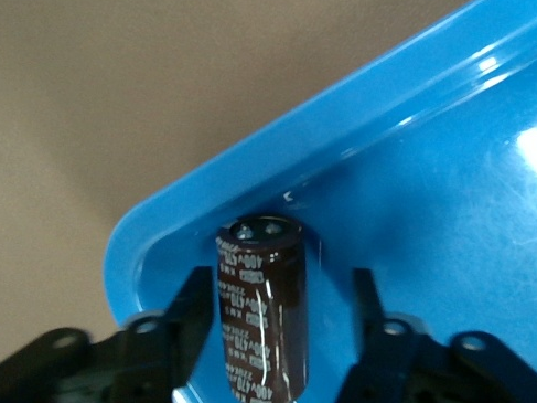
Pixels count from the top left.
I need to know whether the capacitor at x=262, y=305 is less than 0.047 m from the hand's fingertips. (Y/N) Y
